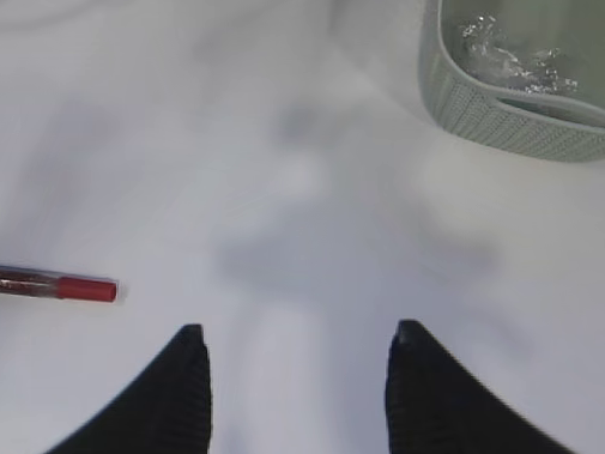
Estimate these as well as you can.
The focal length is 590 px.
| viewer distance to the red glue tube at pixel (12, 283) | 0.356 m |
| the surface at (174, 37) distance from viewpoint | 0.413 m |
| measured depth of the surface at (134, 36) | 0.413 m |
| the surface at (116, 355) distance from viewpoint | 0.357 m |
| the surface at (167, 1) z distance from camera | 0.420 m |
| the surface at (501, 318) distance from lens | 0.361 m |
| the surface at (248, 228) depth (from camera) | 0.377 m |
